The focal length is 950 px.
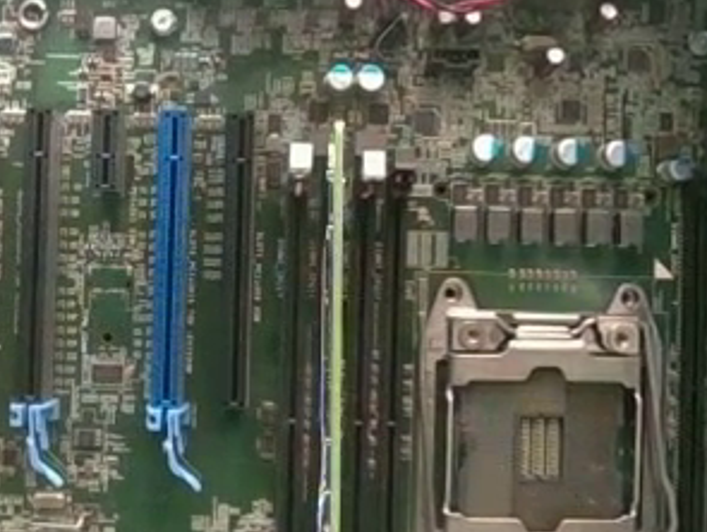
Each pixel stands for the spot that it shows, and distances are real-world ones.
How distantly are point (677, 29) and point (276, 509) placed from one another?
0.199 metres

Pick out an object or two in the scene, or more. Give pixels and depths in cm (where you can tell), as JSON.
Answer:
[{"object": "ram", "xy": [336, 365]}, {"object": "bare processor socket", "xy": [540, 437], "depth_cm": 30.1}, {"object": "motherboard", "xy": [99, 319], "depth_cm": 29.2}]

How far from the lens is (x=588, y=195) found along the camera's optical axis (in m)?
0.305

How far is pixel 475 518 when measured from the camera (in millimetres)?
296

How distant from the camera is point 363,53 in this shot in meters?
0.301

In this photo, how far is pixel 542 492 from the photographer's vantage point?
300 mm

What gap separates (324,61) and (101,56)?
0.071 metres

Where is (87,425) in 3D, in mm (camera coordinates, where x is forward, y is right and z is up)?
(290, -83, -50)

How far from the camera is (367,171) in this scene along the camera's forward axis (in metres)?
0.281

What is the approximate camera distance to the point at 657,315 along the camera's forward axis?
1.008 ft

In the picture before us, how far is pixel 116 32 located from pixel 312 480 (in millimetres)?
154

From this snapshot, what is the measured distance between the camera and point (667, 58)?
310 millimetres

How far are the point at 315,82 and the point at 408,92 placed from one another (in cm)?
3.0

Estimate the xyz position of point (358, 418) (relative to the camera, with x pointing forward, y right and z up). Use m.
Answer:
(0.296, 0.001, -0.047)

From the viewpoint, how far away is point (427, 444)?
29.7 cm

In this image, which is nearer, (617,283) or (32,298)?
(32,298)
